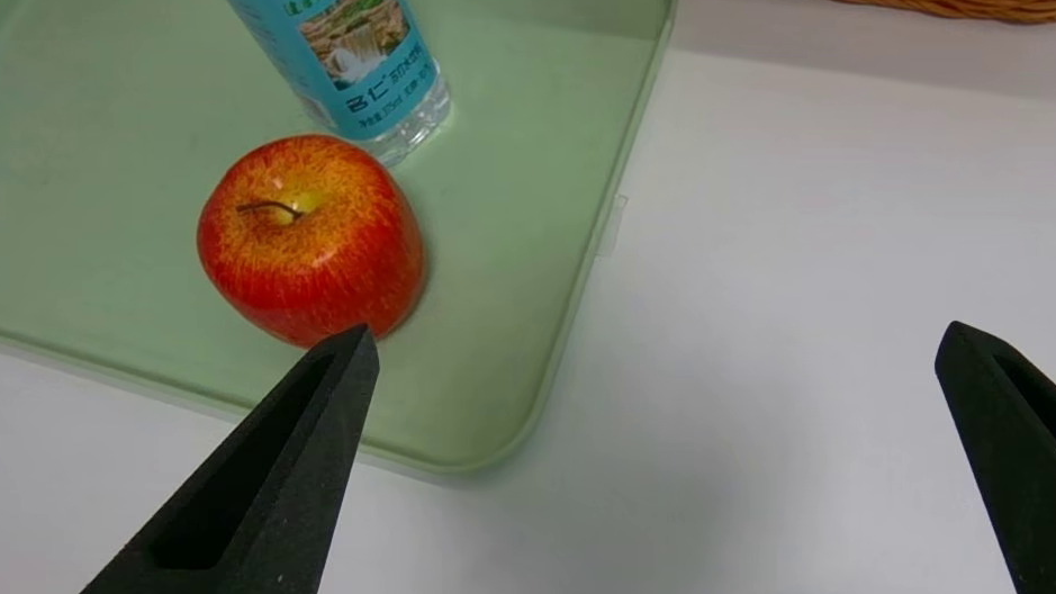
The apple is fixed in place; which horizontal direction should the green tray @ x=93, y=107 be shifted to reach it?
(a) left
(b) right
-> b
If the green tray @ x=93, y=107 were picked up and set down at the bottle, which way would it have moved across the image: left or right?
(a) right
(b) left
-> a
Toward the green tray @ x=93, y=107 in the image: is the apple moved up or down?
(a) down
(b) up
-> b
Which way, closer to the camera or farther from it, must the green tray @ x=93, y=107 be carried to arrive at the apple?
(a) closer
(b) farther
-> a
Is the apple wider than 1 in across?
(a) No
(b) Yes
-> b
